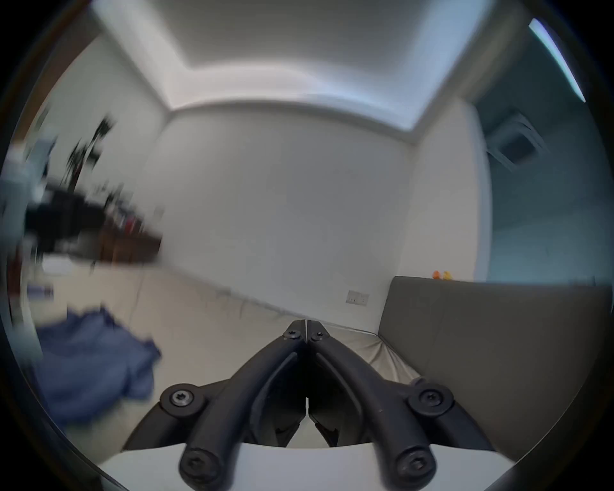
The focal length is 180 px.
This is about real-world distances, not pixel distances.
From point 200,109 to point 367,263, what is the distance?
9.657 feet

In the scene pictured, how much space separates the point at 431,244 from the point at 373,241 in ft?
1.665

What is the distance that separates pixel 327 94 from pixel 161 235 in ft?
7.515

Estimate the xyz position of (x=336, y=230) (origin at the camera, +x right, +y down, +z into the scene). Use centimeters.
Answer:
(23.9, -12.2, 146.6)

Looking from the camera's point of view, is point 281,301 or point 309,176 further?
point 309,176

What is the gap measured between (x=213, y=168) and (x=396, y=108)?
1.986 meters

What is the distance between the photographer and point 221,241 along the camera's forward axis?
151.3 centimetres

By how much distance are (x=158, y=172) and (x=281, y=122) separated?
1692 mm

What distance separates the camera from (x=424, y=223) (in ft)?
3.705

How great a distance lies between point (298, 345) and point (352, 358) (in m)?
0.028

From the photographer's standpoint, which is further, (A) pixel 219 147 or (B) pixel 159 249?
(A) pixel 219 147

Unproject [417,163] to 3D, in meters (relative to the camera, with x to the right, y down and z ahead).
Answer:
(1.012, -0.752, 1.354)

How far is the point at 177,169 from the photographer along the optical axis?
1685 millimetres

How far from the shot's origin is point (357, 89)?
126.4cm

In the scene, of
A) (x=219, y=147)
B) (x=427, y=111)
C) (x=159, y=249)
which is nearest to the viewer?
(x=427, y=111)

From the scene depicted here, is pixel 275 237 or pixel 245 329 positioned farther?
pixel 275 237

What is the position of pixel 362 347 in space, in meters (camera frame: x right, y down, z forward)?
(0.393, 0.725, 1.127)

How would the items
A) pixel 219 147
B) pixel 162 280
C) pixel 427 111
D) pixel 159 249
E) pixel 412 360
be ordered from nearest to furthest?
pixel 412 360, pixel 427 111, pixel 162 280, pixel 159 249, pixel 219 147

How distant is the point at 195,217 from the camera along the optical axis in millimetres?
1569

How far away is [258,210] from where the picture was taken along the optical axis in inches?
60.57

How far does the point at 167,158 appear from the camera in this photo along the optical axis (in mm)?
1731

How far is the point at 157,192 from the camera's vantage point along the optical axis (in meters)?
1.657

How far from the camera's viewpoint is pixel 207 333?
2.523ft
